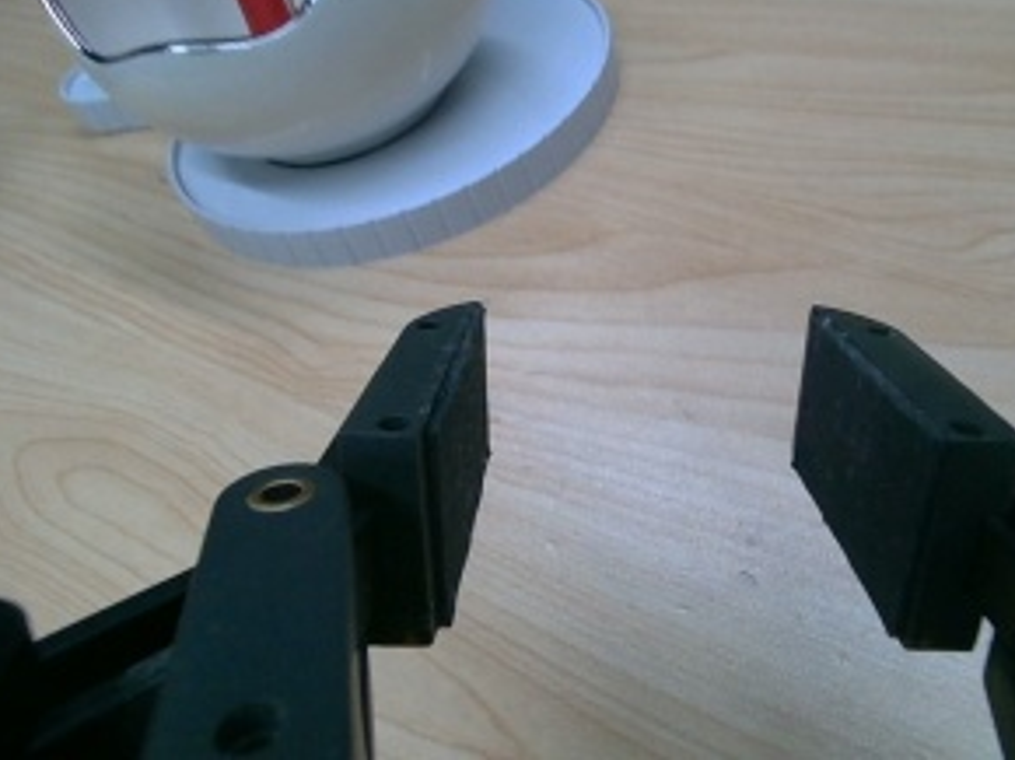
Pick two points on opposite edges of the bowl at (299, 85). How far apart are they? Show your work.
Actual size ≈ 11.3 cm
Edge pixels: (68, 42), (474, 42)
Apparent size = 474 - 68 = 406 px
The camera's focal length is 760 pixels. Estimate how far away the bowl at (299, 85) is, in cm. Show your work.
Distance from the camera = focal length * actual size / apparent size = 760 * 11.3 / 406 = 21.2 cm
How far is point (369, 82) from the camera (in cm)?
21.4
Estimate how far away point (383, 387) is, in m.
0.083
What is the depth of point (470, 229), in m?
0.236
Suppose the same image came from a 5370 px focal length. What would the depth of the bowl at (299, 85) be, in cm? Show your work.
Distance from the camera = focal length * actual size / apparent size = 5370 * 11.3 / 406 = 149.5 cm
